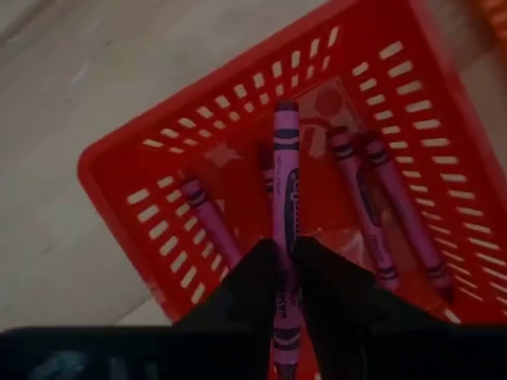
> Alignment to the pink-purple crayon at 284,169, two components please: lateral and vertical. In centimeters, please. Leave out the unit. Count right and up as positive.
(-0.3, +2.8)
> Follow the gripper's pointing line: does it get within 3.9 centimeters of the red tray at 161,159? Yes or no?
no
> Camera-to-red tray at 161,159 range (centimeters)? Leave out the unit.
13.9
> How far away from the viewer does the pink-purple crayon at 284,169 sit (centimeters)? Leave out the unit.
9.7
